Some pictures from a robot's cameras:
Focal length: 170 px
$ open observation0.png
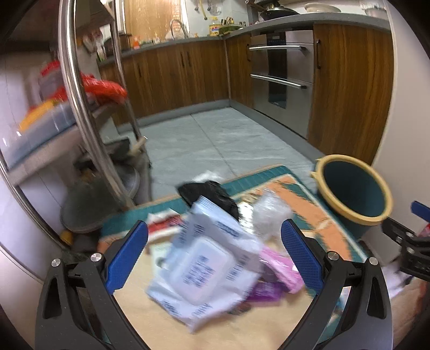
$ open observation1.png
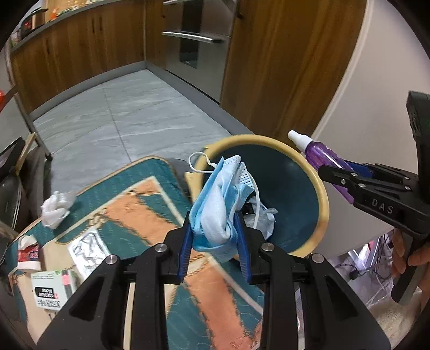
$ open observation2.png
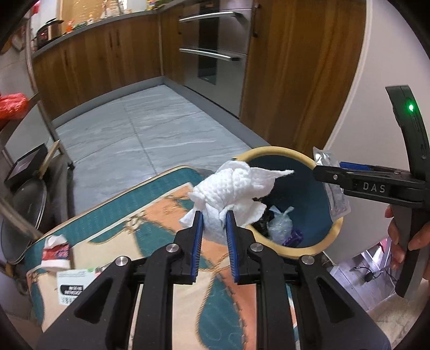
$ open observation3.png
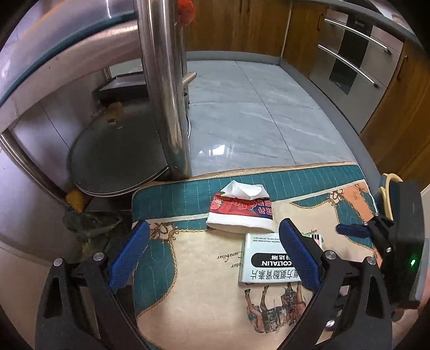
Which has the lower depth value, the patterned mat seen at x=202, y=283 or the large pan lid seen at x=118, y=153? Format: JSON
{"answer": "patterned mat"}

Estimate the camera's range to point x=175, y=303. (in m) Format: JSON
{"answer_m": 0.169}

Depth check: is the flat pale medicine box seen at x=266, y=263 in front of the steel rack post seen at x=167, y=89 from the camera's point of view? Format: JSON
{"answer": false}

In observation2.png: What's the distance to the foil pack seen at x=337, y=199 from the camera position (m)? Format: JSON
{"answer_m": 0.163}

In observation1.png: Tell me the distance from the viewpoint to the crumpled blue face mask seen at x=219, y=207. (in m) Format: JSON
{"answer_m": 0.105}

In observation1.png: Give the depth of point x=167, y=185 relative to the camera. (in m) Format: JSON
{"answer_m": 0.279}

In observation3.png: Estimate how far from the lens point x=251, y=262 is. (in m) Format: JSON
{"answer_m": 0.188}

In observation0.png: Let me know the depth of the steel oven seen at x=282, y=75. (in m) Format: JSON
{"answer_m": 0.779}

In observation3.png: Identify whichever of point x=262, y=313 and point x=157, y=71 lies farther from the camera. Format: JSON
{"answer": "point x=262, y=313"}

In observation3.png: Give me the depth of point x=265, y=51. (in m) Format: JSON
{"answer_m": 1.121}

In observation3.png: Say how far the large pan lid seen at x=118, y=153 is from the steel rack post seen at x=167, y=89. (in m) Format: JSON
{"answer_m": 0.230}

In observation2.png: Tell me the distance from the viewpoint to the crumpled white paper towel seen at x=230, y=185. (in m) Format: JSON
{"answer_m": 0.124}

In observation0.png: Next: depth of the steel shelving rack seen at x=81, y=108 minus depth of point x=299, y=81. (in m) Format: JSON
{"answer_m": -0.468}

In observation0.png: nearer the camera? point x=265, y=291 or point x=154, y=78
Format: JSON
{"answer": "point x=265, y=291"}

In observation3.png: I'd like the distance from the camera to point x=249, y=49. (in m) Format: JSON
{"answer_m": 1.110}

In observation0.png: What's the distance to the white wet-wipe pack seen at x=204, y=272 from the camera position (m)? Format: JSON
{"answer_m": 0.194}

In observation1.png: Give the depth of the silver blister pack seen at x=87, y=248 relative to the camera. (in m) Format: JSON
{"answer_m": 0.191}

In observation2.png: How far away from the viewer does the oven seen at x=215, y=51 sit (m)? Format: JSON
{"answer_m": 0.641}

